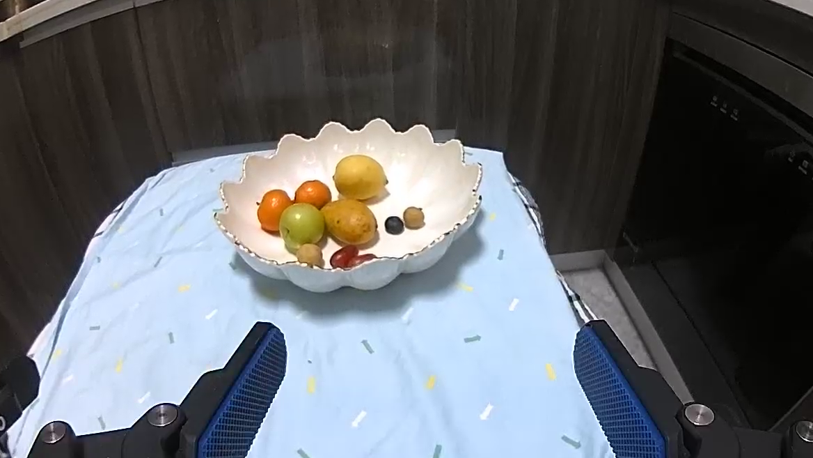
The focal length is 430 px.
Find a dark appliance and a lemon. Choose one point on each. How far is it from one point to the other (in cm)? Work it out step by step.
Dark appliance: pixel (777, 210), depth: about 47.9 cm
Lemon: pixel (359, 176), depth: about 49.1 cm
Offset in the image plane: about 59.3 cm
Depth offset = 49.1 - 47.9 = 1.2 cm
Total distance = sqrt(offset in the image plane^2 + depth offset^2) = sqrt(59.3^2 + 1.2^2) = 59.3 cm
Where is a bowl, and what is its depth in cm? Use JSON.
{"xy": [432, 176], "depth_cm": 52.5}
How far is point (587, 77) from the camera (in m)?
0.777
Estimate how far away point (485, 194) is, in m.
0.528
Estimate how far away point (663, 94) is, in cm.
73.3
